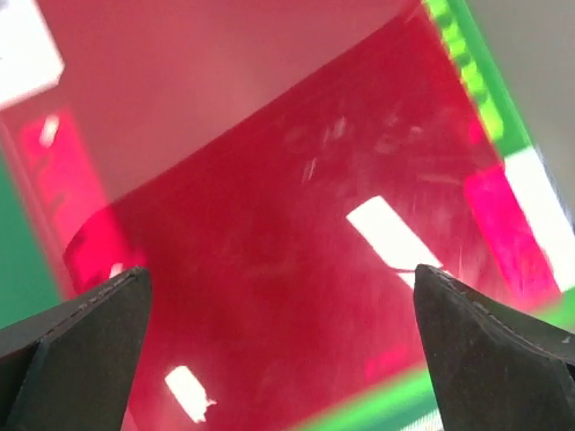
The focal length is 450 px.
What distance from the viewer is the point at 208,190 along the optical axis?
0.236 m

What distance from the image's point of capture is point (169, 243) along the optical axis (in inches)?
9.26

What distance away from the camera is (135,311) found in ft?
0.438

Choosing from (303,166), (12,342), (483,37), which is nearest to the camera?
(12,342)

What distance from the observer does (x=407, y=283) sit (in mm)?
236

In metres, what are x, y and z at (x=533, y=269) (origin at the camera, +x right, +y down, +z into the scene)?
(0.132, 0.029, 0.244)

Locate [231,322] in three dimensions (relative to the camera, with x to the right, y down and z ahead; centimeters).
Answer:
(-2.9, 5.6, 23.4)

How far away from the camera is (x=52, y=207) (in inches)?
9.28

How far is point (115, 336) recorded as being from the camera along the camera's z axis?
0.117 meters

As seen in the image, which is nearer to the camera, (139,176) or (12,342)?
(12,342)

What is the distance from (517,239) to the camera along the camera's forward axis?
0.244m

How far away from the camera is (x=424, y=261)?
23.7 cm

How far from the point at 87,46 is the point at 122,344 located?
0.589 feet

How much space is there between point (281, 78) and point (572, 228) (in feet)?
0.602

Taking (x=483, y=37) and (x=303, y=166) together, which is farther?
(x=483, y=37)

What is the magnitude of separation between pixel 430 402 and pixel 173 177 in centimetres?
18.0

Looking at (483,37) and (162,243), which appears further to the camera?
(483,37)

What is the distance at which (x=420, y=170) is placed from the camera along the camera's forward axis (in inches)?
9.27

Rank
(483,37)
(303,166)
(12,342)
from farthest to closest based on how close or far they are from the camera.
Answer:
(483,37), (303,166), (12,342)

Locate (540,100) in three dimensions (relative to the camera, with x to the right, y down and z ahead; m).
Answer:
(0.142, -0.065, 0.256)

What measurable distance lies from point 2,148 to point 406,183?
0.215 meters

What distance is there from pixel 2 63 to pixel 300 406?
242 millimetres

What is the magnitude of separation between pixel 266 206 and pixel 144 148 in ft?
0.233
